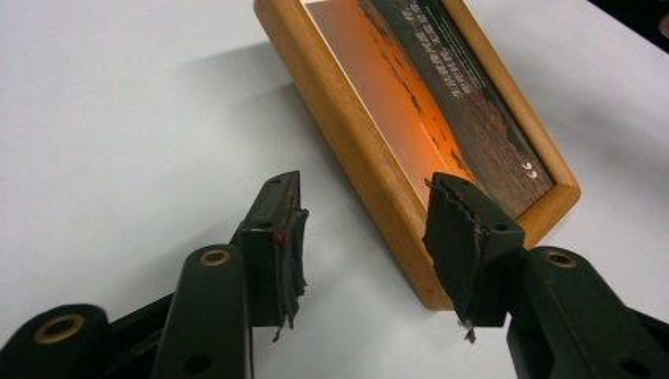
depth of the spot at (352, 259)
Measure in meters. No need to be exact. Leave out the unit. 0.16
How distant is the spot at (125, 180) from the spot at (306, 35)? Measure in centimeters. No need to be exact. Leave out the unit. 10
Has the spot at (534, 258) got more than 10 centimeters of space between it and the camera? no
